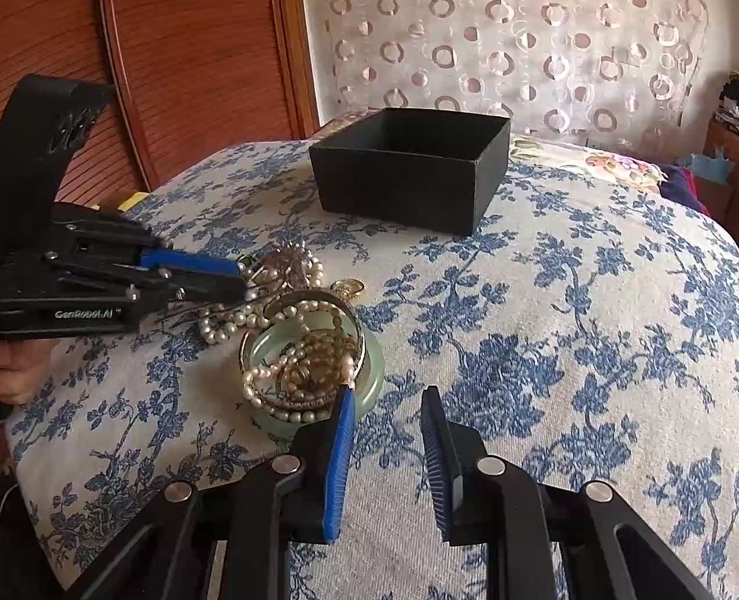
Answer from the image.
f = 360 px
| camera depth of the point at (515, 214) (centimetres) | 25.5 |
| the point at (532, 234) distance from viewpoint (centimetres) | 23.4 |
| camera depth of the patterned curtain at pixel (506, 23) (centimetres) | 139.0 |
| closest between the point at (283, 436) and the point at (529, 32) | point at (283, 436) |
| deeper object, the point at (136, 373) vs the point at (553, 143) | point at (553, 143) |
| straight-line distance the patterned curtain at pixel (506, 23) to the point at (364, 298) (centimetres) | 204.5 |
